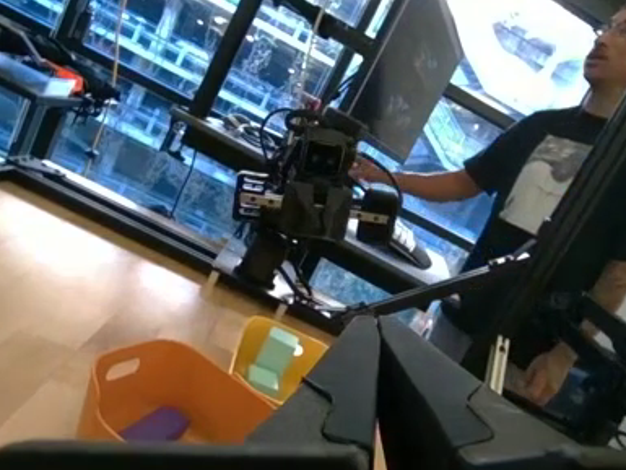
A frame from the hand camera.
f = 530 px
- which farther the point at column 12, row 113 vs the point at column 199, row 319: the point at column 12, row 113
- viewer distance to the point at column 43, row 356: 0.43 metres
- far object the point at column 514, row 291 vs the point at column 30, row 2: the point at column 30, row 2
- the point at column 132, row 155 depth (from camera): 3.47 metres
